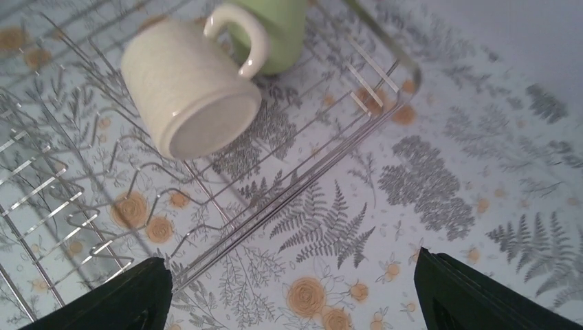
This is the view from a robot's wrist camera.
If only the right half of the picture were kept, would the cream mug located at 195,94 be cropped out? Yes.
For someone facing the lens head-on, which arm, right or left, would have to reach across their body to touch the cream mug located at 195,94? Left.
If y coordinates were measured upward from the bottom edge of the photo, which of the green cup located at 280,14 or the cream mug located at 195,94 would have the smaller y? The cream mug.
